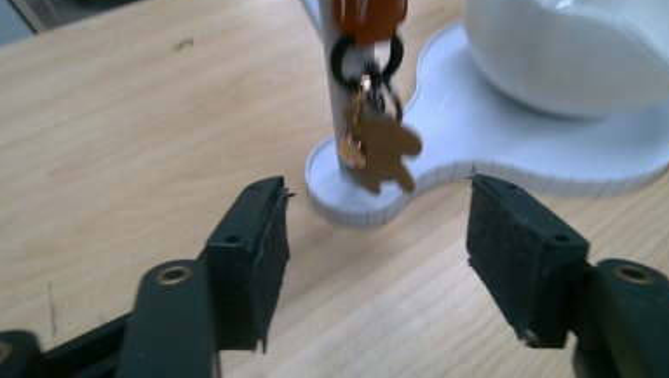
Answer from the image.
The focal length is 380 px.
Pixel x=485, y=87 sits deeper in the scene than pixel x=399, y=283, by 6.0 centimeters.
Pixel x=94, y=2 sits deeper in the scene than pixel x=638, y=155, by 162.0 centimeters.
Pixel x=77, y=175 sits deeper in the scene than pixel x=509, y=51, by 4.8 centimeters.
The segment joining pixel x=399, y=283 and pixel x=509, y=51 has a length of 13.1 centimeters.
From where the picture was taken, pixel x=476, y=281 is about 18.4 centimeters away.
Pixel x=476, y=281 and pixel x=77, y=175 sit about 24.4 centimeters from each other.
